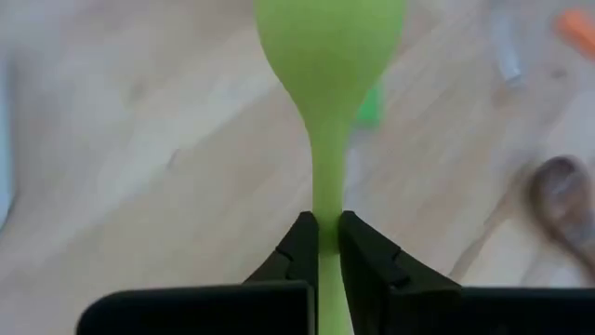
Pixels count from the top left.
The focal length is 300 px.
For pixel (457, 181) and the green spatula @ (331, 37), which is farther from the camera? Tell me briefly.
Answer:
Between pixel (457, 181) and the green spatula @ (331, 37), the one lying at greater depth is pixel (457, 181).
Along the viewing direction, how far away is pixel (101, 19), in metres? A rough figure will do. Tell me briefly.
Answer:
The estimated depth of pixel (101, 19) from the camera is 0.20 metres.
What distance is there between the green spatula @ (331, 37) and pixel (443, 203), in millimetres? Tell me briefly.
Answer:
distance from the green spatula @ (331, 37) to pixel (443, 203) is roughly 187 millimetres
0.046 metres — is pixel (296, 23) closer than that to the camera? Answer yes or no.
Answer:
No
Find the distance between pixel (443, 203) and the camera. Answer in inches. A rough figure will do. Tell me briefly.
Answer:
Pixel (443, 203) appears at a camera distance of 9 inches.
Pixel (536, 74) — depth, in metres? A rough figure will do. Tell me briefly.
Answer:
Pixel (536, 74) is at a depth of 0.29 metres.
